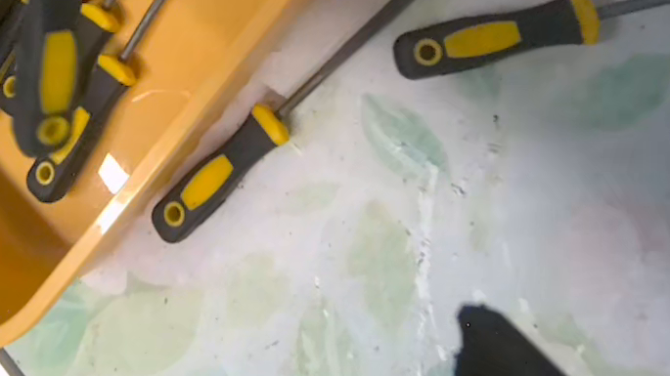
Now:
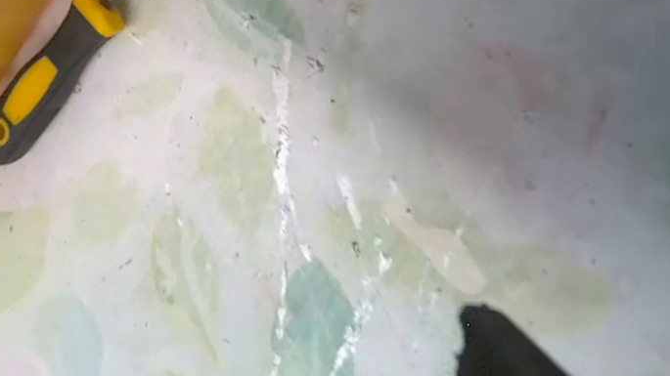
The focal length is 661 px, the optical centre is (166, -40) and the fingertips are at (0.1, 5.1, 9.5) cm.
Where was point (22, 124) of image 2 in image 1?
[197, 210]
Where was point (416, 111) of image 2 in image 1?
[545, 241]
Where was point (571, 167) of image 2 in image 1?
out of view
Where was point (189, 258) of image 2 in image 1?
[332, 346]
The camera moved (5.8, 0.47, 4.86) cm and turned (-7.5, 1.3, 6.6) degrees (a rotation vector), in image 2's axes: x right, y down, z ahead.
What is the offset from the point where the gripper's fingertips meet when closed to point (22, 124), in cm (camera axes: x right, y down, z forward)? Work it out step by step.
Match in image 1: (197, 210)
Lens distortion: small
Without the rotation = (197, 210) rotated by (7.5, -1.3, -6.6) degrees = (204, 111)
Shift in x = 204 - 22 = 182 px
Pixels from centre = 204 - 166 = 38 px
Depth = (focal length * move right - pixels from centre * move ahead) / shift = (661 * 5.8 - 38 * 4.86) / 182 = (3833.8 - 184.68) / 182 = 3649.12 / 182 = 20.1 cm
Right of the camera ~ -4.3 cm
Down from the camera ~ 4.6 cm
Offset = (right, down, depth) - fingertips = (-4.3, 4.6, 20.1) - (0.1, 5.1, 9.5) = (-4.4, -0.5, 10.6) cm
Would closing now pinch that exact spot? no
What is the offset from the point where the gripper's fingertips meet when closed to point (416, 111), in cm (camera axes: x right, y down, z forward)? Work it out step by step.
Match in image 1: (545, 241)
Lens distortion: small
Without the rotation = (545, 241) rotated by (7.5, -1.3, -6.6) degrees = (534, 100)
Shift in x = 534 - 416 = 118 px
Pixels from centre = 534 - 166 = 368 px
Depth = (focal length * move right - pixels from centre * move ahead) / shift = (661 * 5.8 - 368 * 4.86) / 118 = (3833.8 - 1788.48) / 118 = 2045.32 / 118 = 17.3 cm
Right of the camera ~ 6.5 cm
Down from the camera ~ 3.7 cm
Offset = (right, down, depth) - fingertips = (6.5, 3.7, 17.3) - (0.1, 5.1, 9.5) = (6.4, -1.4, 7.8) cm
Would closing now pinch that exact spot? no
